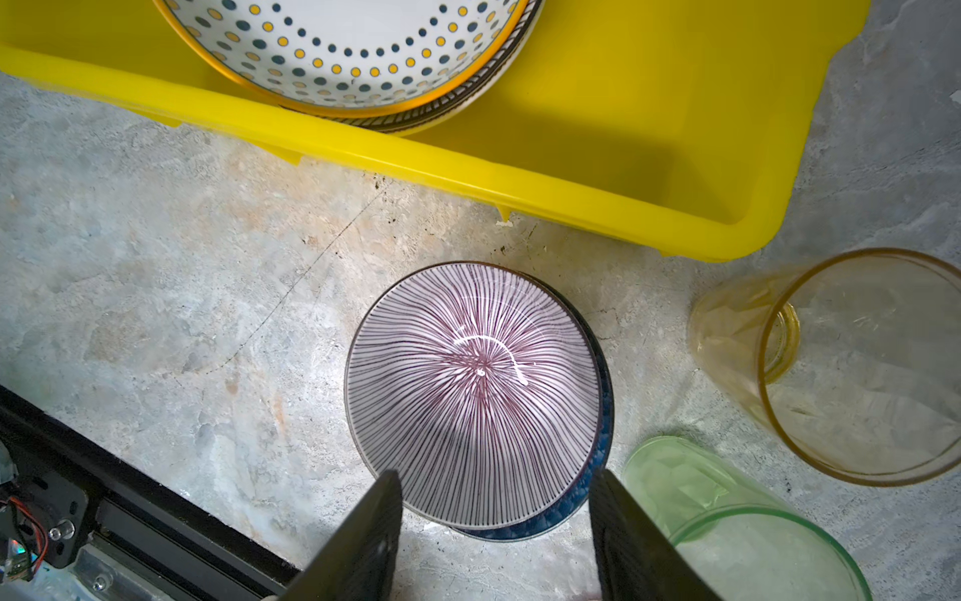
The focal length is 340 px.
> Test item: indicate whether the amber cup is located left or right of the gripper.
right
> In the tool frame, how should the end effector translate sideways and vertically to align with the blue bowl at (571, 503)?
0.034 m to the right / 0.053 m down
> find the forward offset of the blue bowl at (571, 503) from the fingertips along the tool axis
0.031 m
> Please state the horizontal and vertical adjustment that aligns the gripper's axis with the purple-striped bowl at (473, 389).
0.010 m to the left / 0.044 m down
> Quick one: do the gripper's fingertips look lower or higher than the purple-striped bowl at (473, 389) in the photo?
lower
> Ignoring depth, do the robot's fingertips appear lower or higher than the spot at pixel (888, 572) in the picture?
higher
